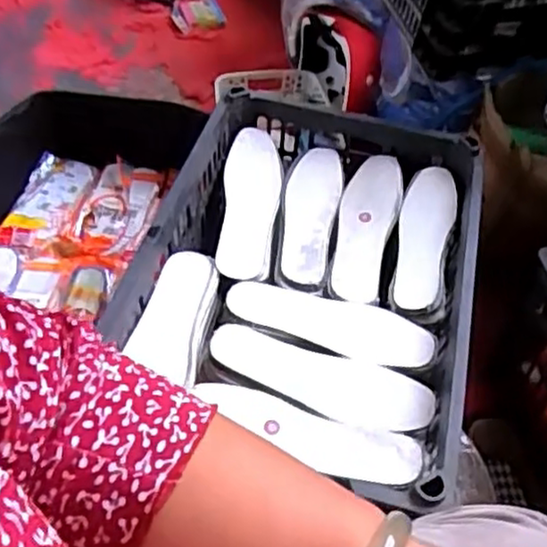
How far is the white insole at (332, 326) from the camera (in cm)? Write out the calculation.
Endpoints: (225, 300), (436, 350)
Real size: about 23.0 cm
Size in pixels = sqrt((436 - 225)^2 + (350 - 300)^2) = 217 px
Focal length: about 680 px
Distance = focal length * real size / size in pixels = 680 * 23.0 / 217 = 72.1 cm
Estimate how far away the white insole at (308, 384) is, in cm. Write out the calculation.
Endpoints: (209, 348), (434, 417)
Real size: about 23.1 cm
Size in pixels = sqrt((434 - 209)^2 + (417 - 348)^2) = 235 px
Distance = focal length * real size / size in pixels = 680 * 23.1 / 235 = 66.8 cm
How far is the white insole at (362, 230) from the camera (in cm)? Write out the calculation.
Endpoints: (381, 154), (348, 301)
Real size: about 17.9 cm
Size in pixels = sqrt((381 - 348)^2 + (301 - 154)^2) = 151 px
Distance = focal length * real size / size in pixels = 680 * 17.9 / 151 = 80.6 cm
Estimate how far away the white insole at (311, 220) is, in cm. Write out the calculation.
Endpoints: (322, 147), (293, 286)
Real size: about 17.1 cm
Size in pixels = sqrt((322 - 293)^2 + (286 - 147)^2) = 142 px
Distance = focal length * real size / size in pixels = 680 * 17.1 / 142 = 81.9 cm
